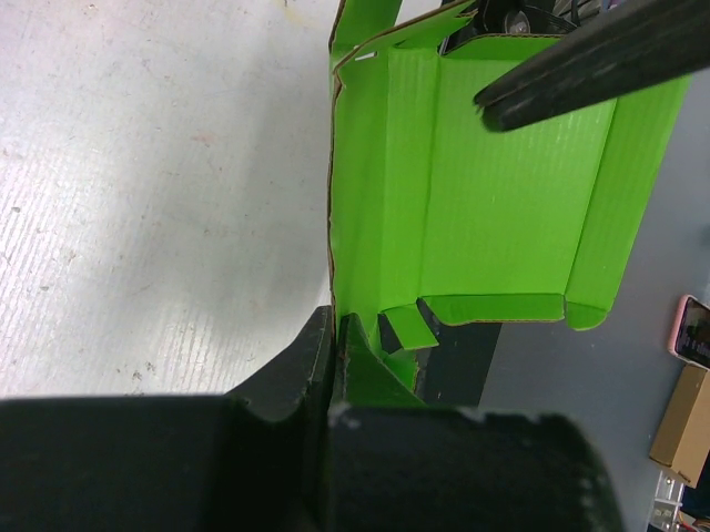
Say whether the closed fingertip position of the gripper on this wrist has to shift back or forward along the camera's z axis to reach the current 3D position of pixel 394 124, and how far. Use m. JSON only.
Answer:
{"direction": "forward", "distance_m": 0.030}

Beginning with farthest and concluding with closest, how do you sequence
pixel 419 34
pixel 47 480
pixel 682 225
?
pixel 682 225 > pixel 419 34 > pixel 47 480

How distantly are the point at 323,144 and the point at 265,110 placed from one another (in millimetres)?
42

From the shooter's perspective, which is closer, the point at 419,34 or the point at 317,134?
the point at 419,34

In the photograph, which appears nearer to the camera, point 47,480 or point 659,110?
point 47,480

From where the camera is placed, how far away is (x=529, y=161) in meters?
0.196

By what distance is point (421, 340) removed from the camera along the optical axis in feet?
0.663

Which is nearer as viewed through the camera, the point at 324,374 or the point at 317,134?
the point at 324,374

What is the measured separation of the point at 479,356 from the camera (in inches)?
14.60

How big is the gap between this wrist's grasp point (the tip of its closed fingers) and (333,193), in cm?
4.5

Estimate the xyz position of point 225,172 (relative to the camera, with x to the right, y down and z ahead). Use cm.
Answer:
(-7.4, -5.7, 25.3)

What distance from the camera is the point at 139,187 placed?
0.230 metres

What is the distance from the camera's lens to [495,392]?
15.18 inches

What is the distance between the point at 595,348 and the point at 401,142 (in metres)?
0.391

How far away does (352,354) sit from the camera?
0.101 meters

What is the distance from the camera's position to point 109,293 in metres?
0.227

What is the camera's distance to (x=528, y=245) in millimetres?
215

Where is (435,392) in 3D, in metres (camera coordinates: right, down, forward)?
(0.066, 0.098, 0.349)

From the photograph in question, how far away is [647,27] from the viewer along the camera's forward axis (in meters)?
0.069

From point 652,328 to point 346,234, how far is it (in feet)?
1.748

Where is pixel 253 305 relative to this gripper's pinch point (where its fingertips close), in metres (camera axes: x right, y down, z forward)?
(-0.056, 0.004, 0.118)

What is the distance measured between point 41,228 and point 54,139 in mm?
44

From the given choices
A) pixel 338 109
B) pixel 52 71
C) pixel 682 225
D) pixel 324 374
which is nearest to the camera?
pixel 324 374

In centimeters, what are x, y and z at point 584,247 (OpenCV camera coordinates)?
(11.5, -1.2, 21.5)

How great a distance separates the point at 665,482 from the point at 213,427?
29.06 inches

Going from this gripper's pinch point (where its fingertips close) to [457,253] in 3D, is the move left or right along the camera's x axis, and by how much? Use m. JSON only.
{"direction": "right", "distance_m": 0.056}

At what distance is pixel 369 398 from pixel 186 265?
197 mm
